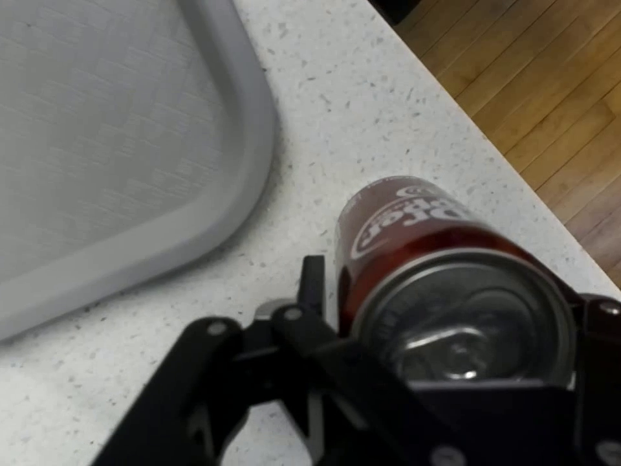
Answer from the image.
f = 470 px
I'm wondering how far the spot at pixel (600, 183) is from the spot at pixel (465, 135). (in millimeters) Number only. 998
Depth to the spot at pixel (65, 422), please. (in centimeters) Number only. 22.8
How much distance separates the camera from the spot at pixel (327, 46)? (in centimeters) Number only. 18.9
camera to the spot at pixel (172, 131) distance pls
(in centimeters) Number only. 19.7
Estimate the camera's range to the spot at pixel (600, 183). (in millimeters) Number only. 1013
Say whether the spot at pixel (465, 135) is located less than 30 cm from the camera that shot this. Yes
